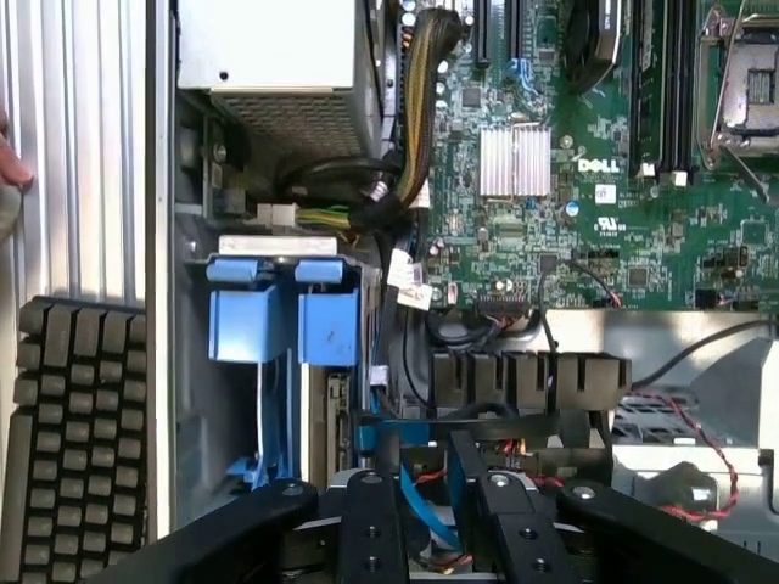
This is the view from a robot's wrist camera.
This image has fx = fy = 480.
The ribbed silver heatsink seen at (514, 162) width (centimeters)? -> 4.3cm.
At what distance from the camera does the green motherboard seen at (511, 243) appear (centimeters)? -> 31.2cm.
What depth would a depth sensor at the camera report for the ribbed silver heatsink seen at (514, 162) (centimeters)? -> 30.1cm.
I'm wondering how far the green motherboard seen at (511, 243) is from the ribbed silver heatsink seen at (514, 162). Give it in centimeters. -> 5.1cm.
